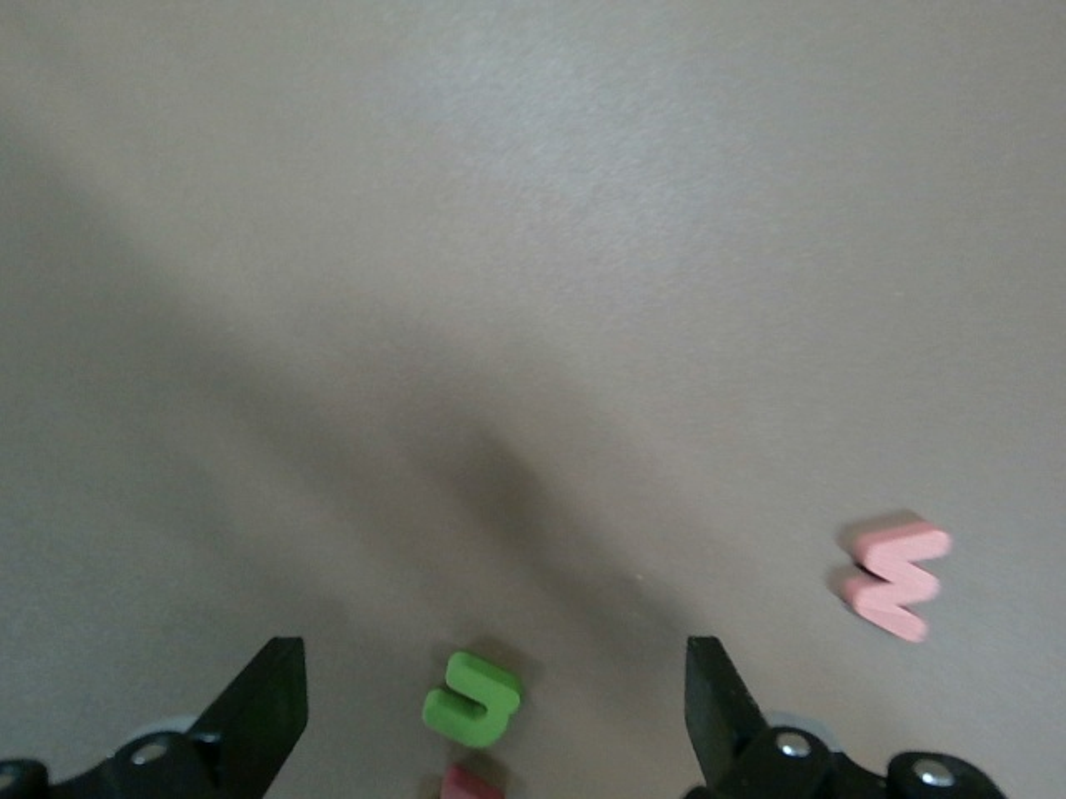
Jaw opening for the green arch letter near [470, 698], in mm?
About 23 millimetres.

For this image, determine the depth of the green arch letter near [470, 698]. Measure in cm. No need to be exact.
About 20 centimetres.

